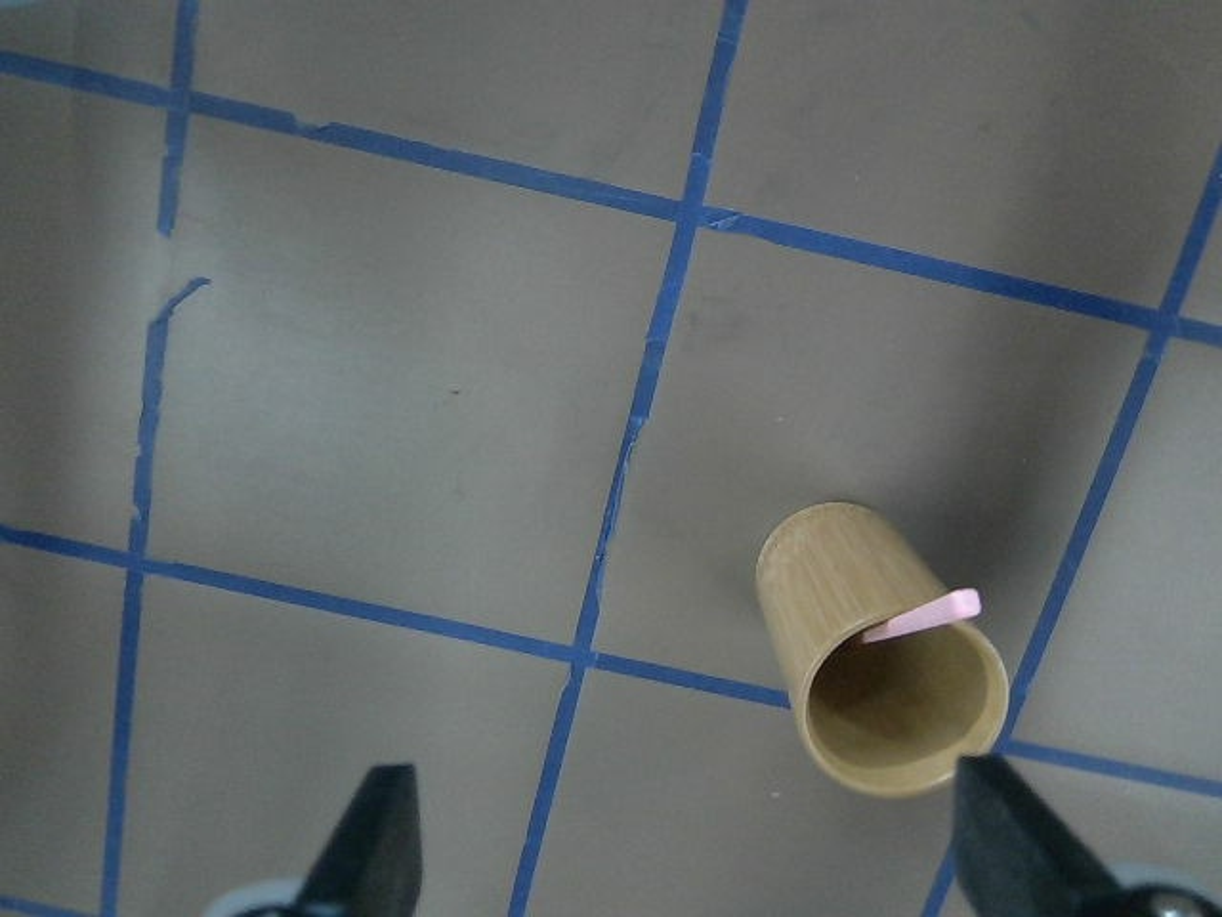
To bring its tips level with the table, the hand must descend 11.6 inches.
